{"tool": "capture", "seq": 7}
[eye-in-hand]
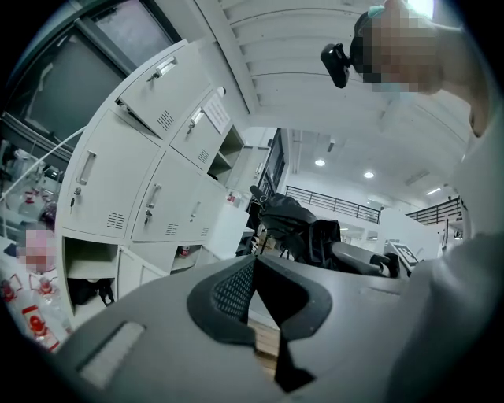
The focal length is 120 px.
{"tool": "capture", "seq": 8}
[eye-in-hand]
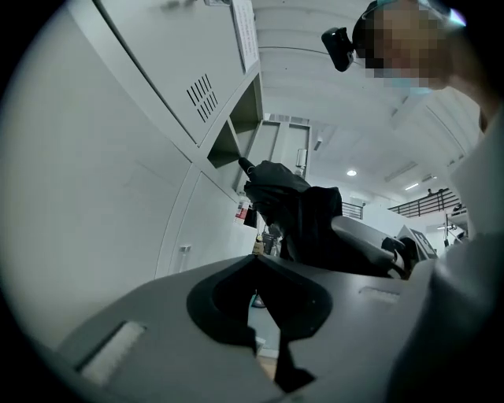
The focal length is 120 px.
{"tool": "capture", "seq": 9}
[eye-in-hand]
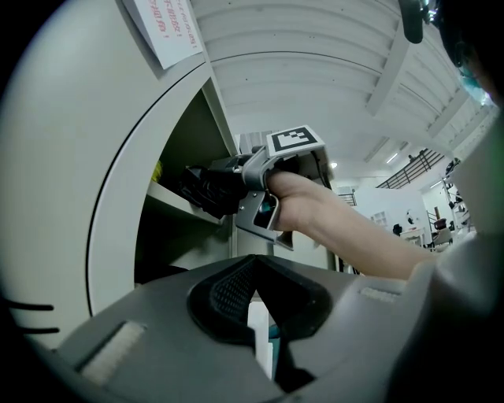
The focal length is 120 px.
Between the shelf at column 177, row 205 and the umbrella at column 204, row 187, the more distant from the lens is the umbrella.
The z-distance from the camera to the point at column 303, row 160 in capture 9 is 14 centimetres.
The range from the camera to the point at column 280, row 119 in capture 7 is 139 centimetres.
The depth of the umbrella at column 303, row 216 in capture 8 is 12 centimetres.
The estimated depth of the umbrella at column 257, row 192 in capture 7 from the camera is 30 centimetres.
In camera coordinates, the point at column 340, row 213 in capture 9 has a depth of 11 centimetres.
